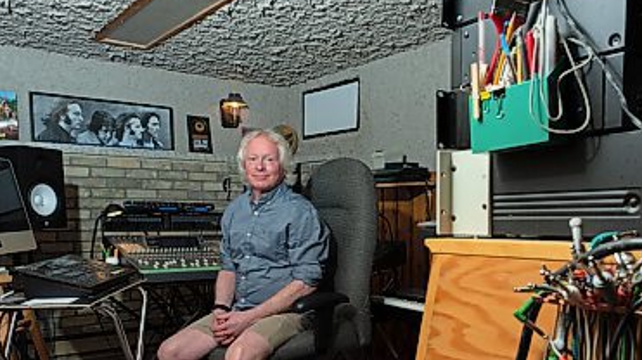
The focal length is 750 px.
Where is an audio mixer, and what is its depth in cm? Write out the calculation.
Position in the image: (170, 255)
Edges: (109, 248), (218, 260)
Span in pixels = sqrt((218 - 109)^2 + (260 - 248)^2) = 110 px
True span ≈ 48.7 cm
Depth = focal length * true span / span in pixels = 750 * 48.7 / 110 = 332.0 cm
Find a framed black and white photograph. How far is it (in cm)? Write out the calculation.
Position in the image: (101, 123)
Edges: (32, 115), (173, 132)
Span in pixels = sqrt((173 - 32)^2 + (132 - 115)^2) = 142 px
True span ≈ 84.7 cm
Depth = focal length * true span / span in pixels = 750 * 84.7 / 142 = 447.4 cm
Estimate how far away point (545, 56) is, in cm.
161.1
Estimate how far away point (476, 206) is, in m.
1.792
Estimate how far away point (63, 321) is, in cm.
435.0
